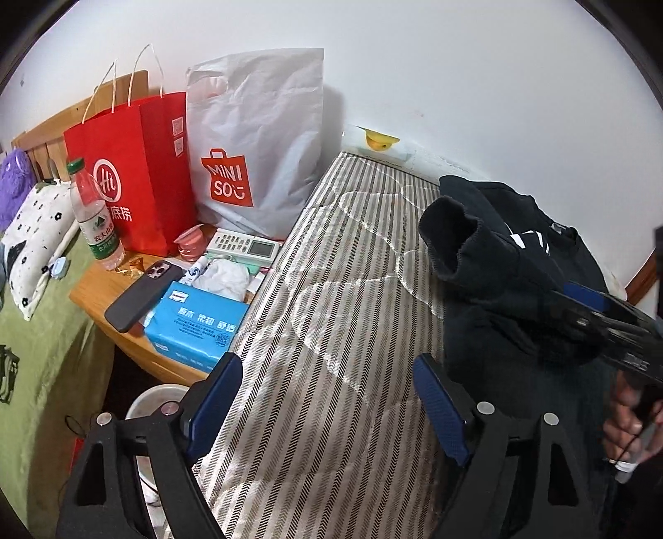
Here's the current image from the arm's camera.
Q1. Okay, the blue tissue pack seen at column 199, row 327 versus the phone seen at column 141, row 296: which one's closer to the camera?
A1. the blue tissue pack

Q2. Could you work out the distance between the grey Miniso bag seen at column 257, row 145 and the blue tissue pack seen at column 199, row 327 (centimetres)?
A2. 25.1 centimetres

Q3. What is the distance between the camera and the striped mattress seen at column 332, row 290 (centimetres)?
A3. 19.6 centimetres

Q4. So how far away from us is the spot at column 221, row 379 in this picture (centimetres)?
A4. 8.7 centimetres

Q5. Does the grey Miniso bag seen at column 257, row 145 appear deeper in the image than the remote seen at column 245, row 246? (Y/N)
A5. N

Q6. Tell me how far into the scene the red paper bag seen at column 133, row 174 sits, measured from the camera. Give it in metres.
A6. 0.264 metres

